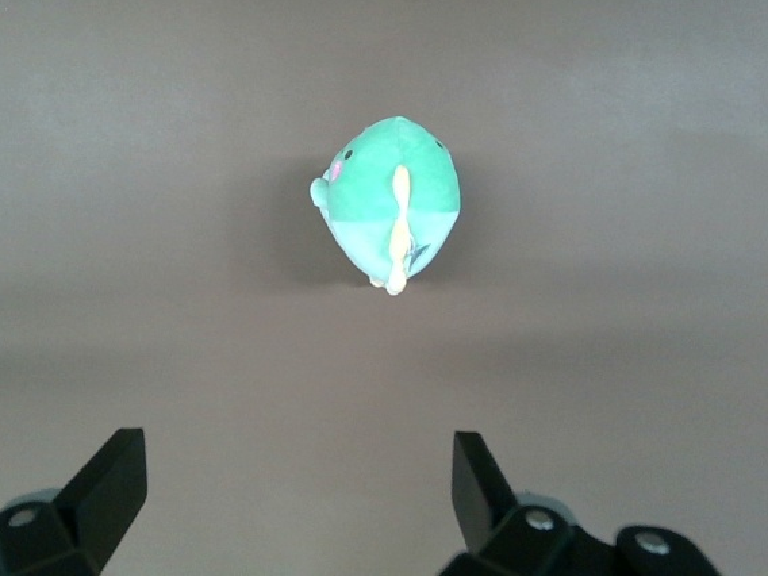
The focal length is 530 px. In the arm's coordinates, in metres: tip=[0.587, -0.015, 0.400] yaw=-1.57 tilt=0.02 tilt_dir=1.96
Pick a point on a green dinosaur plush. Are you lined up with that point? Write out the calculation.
Green dinosaur plush: at (387, 198)
Spot straight below the gripper: (330, 263)
Offset right in the picture ≈ 0.046 m
Offset up in the picture ≈ 0.072 m
Picture right, in the arm's axes = (cos(yaw), sin(yaw)) = (cos(-1.57), sin(-1.57)) = (0.001, -1.000)
Picture up, in the arm's axes = (-sin(yaw), cos(yaw)) = (1.000, 0.001)
Move = offset right × picture right + offset up × picture up = 0.046 × (0.001, -1.000) + 0.072 × (1.000, 0.001) = (0.072, -0.046) m
Goal = tip + move = (0.587, -0.015) + (0.072, -0.046) = (0.659, -0.061) m
Length of the move = √(0.072² + (-0.046)²) = 0.085 m
Lined up (within 0.02 m)? 0.085 ≥ 0.02, so no
